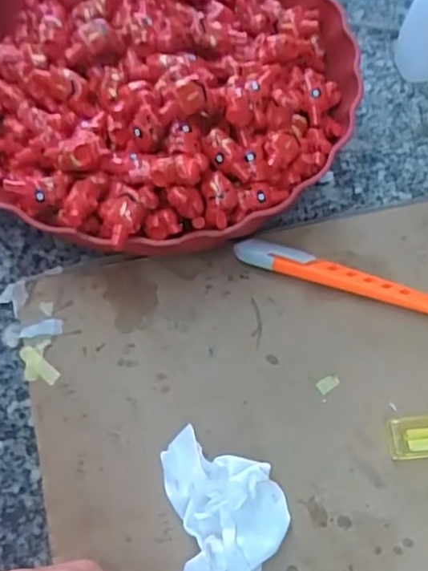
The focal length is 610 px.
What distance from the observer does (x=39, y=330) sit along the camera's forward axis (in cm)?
36.4

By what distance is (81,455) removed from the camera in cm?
32.5

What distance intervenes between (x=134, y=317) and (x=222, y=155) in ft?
0.332

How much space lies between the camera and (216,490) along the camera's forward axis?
282 millimetres

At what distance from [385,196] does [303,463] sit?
0.189 meters

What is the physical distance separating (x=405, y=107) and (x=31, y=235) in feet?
0.863

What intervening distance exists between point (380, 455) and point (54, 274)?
216 mm

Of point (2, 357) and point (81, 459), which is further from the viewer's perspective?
point (2, 357)

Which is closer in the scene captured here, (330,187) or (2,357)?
(2,357)

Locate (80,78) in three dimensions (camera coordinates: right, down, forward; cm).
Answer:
(-7.0, -10.9, 37.6)

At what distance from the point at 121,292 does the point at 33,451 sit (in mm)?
101

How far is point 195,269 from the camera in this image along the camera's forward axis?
0.374m

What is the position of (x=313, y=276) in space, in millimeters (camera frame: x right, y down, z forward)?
(58, -4, 357)

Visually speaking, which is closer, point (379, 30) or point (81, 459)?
point (81, 459)

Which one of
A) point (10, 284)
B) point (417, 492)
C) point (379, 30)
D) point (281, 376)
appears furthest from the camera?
point (379, 30)

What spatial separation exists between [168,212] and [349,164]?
0.146 metres

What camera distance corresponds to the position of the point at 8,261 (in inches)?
15.54

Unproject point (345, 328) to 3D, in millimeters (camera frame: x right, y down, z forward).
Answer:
(76, 25, 348)

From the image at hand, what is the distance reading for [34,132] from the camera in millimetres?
369

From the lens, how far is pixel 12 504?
32.1 centimetres

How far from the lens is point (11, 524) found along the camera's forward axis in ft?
1.033

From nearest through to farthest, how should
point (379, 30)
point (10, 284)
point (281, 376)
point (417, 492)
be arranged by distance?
point (417, 492) → point (281, 376) → point (10, 284) → point (379, 30)

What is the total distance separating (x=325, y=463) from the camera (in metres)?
0.310
